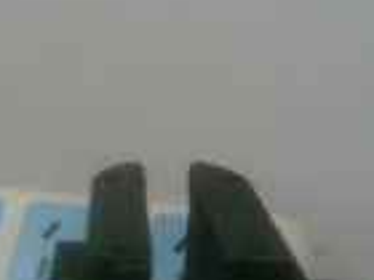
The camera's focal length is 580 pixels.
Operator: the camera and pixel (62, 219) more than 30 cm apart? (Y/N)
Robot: N
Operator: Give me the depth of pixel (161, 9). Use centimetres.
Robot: 30.8 cm
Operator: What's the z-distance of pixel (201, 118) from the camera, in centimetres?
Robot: 25.7 cm
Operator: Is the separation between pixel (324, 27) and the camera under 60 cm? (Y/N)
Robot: Y
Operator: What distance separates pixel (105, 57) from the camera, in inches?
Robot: 11.1 in
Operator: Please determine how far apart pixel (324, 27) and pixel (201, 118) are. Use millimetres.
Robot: 90 mm
